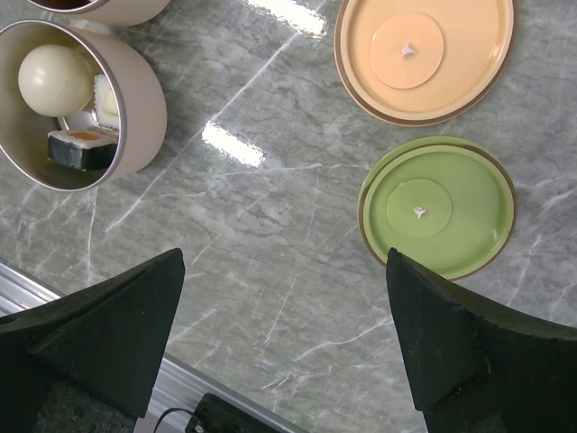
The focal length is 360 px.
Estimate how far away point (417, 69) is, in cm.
23.5
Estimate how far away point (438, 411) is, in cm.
9.4
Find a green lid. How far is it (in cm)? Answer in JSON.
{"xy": [437, 198], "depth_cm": 26.0}
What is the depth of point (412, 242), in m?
0.277
